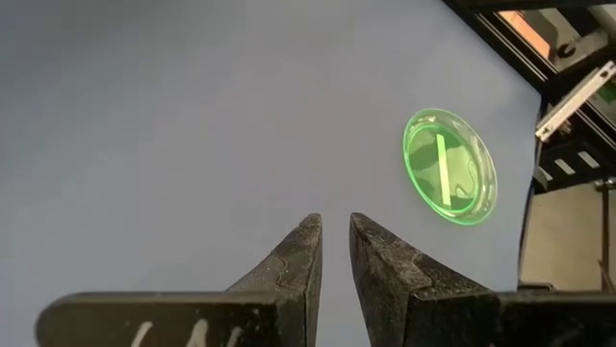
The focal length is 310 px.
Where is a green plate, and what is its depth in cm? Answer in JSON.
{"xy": [448, 159], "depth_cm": 40.1}
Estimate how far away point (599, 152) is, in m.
0.606
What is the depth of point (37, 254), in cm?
20.8
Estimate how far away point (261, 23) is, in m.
0.352
